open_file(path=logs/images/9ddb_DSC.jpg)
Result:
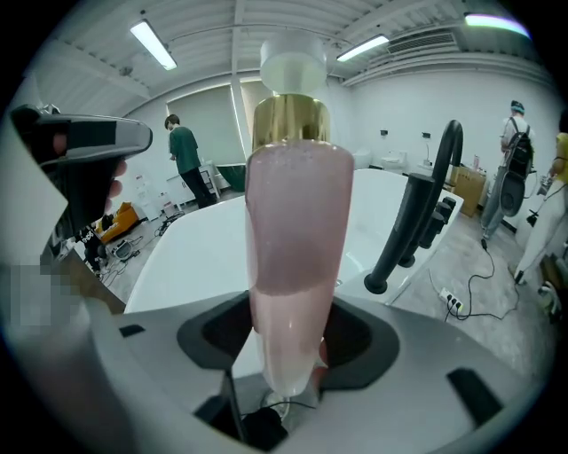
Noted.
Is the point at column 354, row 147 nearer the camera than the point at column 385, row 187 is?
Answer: no
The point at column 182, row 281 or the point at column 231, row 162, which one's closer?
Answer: Looking at the point at column 231, row 162 and the point at column 182, row 281, the camera sits closer to the point at column 182, row 281.
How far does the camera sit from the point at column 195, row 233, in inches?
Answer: Relative to the camera, the point at column 195, row 233 sits at a depth of 23.0in.
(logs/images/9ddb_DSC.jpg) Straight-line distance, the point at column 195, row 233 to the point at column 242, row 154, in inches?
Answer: A straight line from the point at column 195, row 233 to the point at column 242, row 154 would be 131.5in long.
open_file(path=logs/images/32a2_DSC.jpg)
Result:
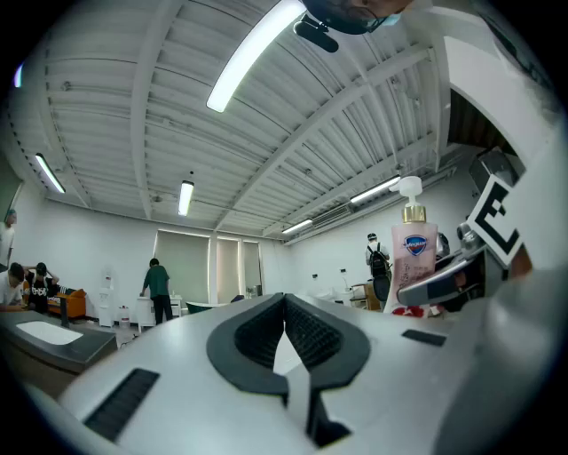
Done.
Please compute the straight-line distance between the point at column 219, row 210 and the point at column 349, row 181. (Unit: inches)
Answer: The real-world distance between the point at column 219, row 210 and the point at column 349, row 181 is approximately 131.1in.
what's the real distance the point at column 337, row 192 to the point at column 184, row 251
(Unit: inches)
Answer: The actual distance between the point at column 337, row 192 and the point at column 184, row 251 is close to 177.4in.
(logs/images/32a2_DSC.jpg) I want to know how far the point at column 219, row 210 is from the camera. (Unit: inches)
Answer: The camera sees the point at column 219, row 210 at a depth of 134.1in.
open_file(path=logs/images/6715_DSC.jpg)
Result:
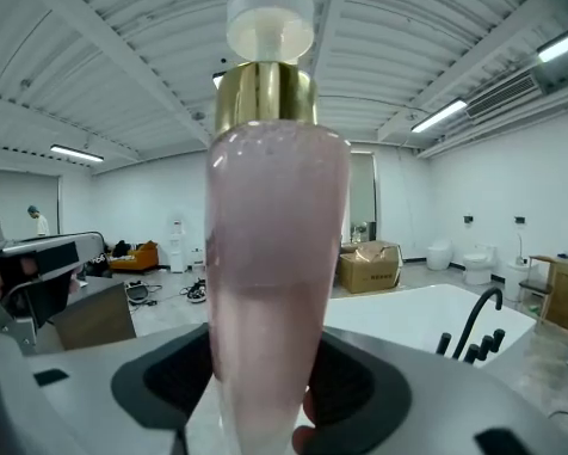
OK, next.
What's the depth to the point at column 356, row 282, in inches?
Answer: The point at column 356, row 282 lies at roughly 97.7in from the camera.
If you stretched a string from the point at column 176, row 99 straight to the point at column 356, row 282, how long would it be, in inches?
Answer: The point at column 176, row 99 and the point at column 356, row 282 are 147.1in apart.
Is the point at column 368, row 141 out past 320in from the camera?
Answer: no
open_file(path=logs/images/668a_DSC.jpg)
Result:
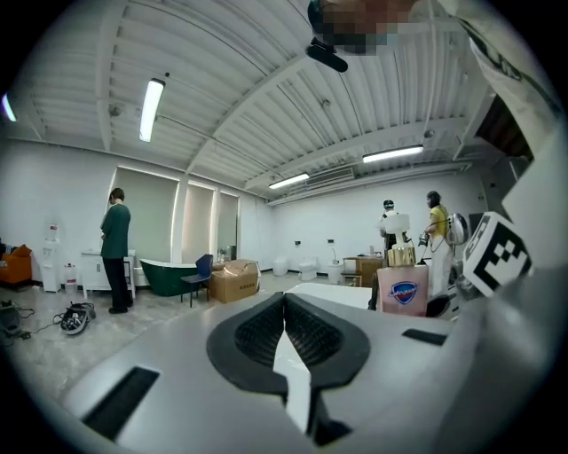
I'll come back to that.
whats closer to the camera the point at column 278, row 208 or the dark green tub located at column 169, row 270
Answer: For the point at column 278, row 208 versus the dark green tub located at column 169, row 270, closer to the camera is the dark green tub located at column 169, row 270.
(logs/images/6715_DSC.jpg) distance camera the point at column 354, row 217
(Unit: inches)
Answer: The depth of the point at column 354, row 217 is 165.8in.
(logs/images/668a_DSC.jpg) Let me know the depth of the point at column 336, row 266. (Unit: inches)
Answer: Relative to the camera, the point at column 336, row 266 sits at a depth of 120.4in.
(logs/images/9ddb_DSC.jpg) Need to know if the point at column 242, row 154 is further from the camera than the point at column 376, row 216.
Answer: yes
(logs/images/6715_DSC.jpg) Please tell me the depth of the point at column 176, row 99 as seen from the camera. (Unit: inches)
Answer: The point at column 176, row 99 appears at a camera distance of 79.9in.
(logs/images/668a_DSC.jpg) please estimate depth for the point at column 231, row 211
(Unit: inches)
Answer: The picture puts the point at column 231, row 211 at a depth of 164.5in.
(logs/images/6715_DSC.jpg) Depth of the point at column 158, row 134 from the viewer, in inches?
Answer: Measured from the camera, the point at column 158, row 134 is 114.7in away.
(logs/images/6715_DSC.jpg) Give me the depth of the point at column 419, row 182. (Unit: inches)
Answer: In camera coordinates, the point at column 419, row 182 has a depth of 158.9in.
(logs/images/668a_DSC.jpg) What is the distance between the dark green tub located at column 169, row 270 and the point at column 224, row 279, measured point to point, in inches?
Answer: The segment joining the dark green tub located at column 169, row 270 and the point at column 224, row 279 has a length of 46.2in.
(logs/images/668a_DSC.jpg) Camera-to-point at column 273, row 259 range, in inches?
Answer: Looking through the camera, the point at column 273, row 259 is about 205.9in away.
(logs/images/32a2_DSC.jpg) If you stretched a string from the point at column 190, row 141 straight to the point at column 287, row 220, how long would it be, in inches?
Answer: As the crow flies, the point at column 190, row 141 to the point at column 287, row 220 is 124.4in.
